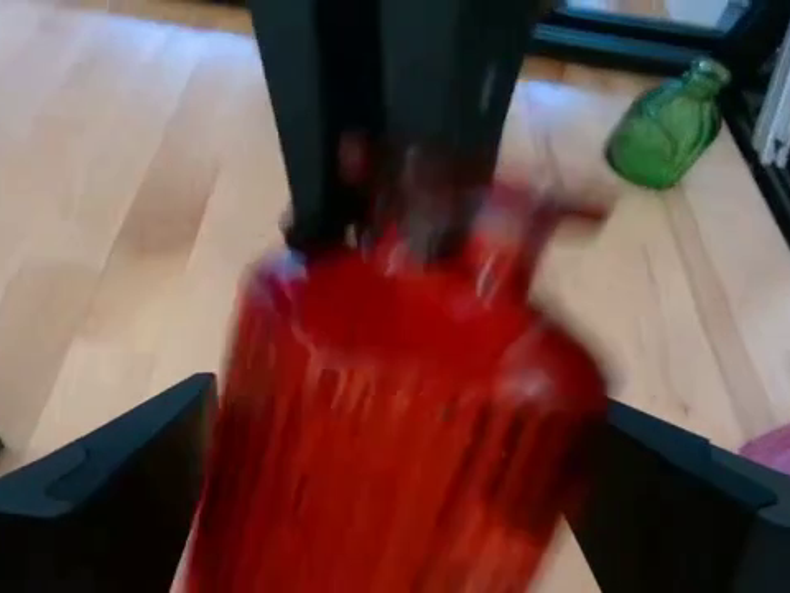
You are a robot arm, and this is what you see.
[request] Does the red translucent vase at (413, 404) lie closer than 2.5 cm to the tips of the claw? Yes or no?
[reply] no
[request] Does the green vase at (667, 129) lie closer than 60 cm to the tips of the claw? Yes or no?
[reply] yes
